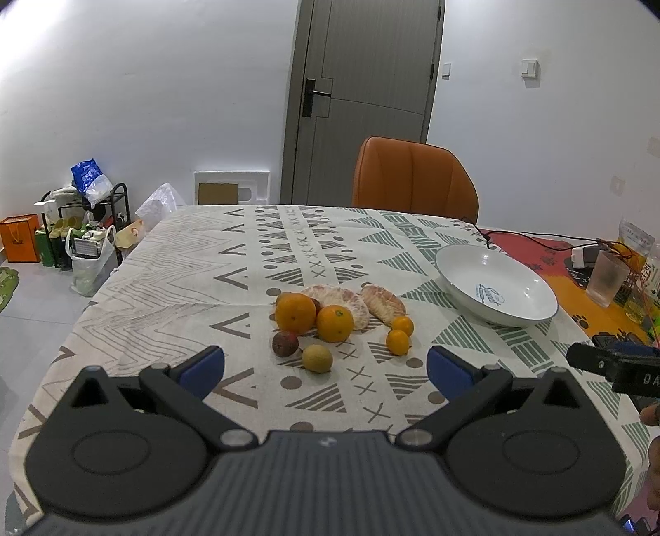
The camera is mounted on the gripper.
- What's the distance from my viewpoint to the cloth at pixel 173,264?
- approximately 0.402m
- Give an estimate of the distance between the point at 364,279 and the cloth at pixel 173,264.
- approximately 0.273m
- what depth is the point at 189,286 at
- approximately 0.360m
